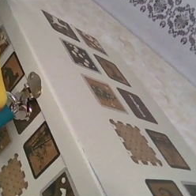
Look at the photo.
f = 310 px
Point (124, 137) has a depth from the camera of 9 inches.
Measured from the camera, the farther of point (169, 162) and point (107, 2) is point (107, 2).
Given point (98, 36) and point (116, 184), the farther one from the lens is point (98, 36).
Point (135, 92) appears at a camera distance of 13 inches.
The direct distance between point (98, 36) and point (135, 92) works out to 12 inches.
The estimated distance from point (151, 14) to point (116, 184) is 23 inches.
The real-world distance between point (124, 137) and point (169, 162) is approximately 2 inches.
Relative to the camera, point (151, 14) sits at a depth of 28 inches.
